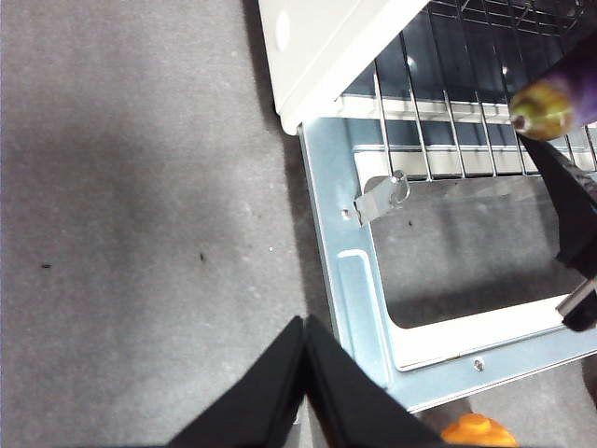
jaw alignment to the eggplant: right 0.130 m, up 0.053 m
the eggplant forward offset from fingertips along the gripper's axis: 0.123 m
